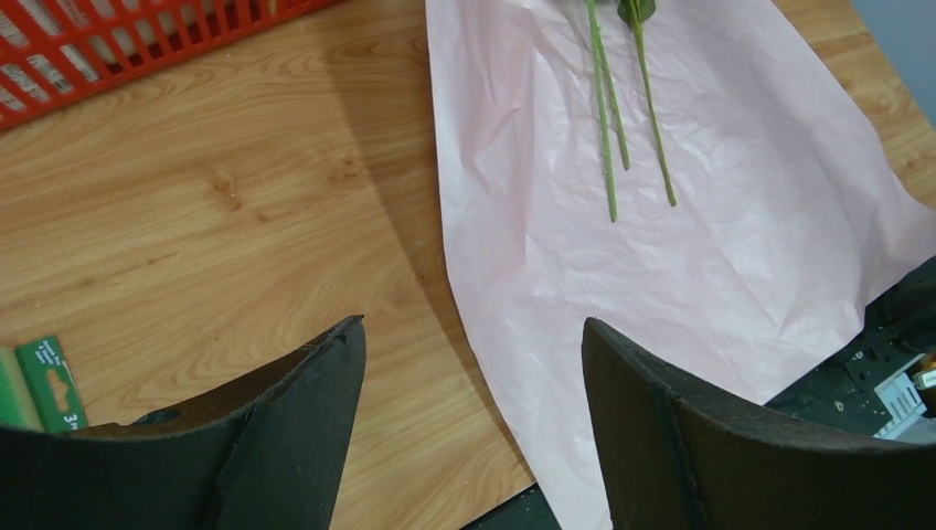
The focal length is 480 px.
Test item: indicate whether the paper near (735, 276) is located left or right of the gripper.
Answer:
right
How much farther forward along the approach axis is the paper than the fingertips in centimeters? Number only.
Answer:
19
